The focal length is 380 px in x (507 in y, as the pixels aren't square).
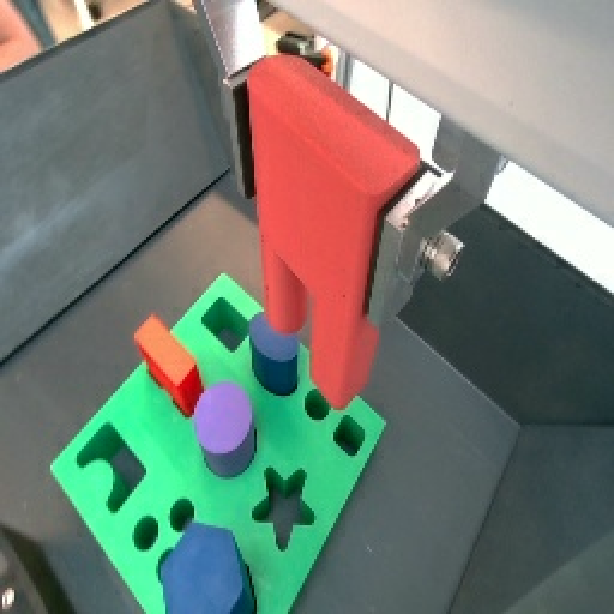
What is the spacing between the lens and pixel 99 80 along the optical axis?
503 millimetres

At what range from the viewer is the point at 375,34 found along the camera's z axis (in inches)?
3.10

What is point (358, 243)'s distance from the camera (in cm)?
11.4

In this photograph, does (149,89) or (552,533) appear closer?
(552,533)

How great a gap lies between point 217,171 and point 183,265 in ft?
0.461

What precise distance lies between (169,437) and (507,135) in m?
0.357

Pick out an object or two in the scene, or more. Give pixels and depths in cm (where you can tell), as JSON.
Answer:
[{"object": "purple cylinder", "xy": [221, 428], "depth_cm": 31.7}, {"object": "tall blue peg", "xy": [279, 356], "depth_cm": 34.9}, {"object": "green board", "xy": [116, 471]}]

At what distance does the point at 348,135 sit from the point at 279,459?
0.943 feet

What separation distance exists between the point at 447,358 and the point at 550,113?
0.436m

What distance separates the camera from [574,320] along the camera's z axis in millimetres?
358

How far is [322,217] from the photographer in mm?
123

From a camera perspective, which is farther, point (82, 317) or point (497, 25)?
point (82, 317)

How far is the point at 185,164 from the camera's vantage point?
563 mm

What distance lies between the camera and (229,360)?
401mm

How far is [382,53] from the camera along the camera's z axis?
79 millimetres

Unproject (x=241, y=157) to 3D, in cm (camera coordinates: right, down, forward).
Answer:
(-2.4, -4.6, 15.1)

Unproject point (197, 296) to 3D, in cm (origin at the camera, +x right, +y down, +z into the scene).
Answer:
(-13.5, -1.1, 49.7)

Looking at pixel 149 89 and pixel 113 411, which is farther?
pixel 149 89
